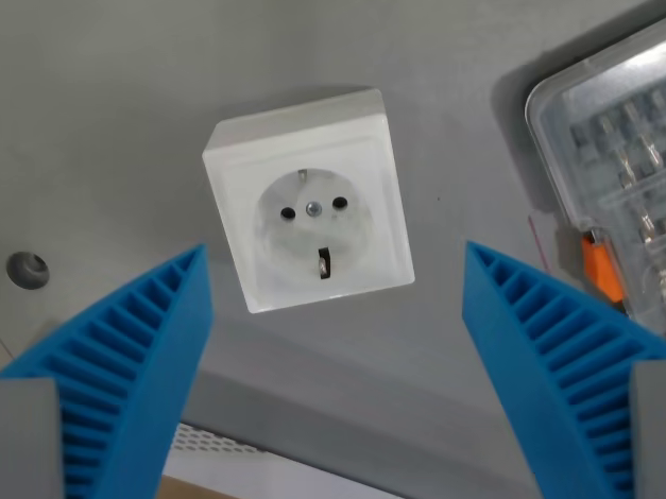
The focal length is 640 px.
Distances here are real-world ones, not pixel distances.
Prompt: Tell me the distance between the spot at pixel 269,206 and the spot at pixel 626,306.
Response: Close to 15.4 centimeters.

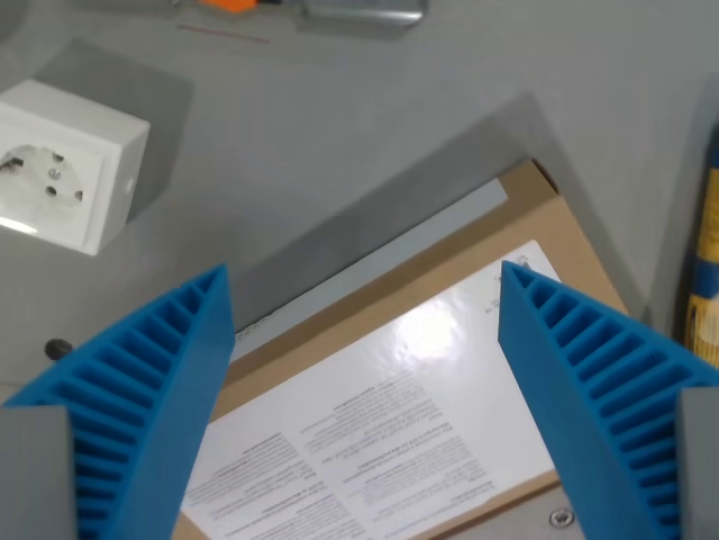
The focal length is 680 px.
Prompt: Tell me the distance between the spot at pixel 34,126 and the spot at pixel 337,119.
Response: Close to 14.3 centimeters.

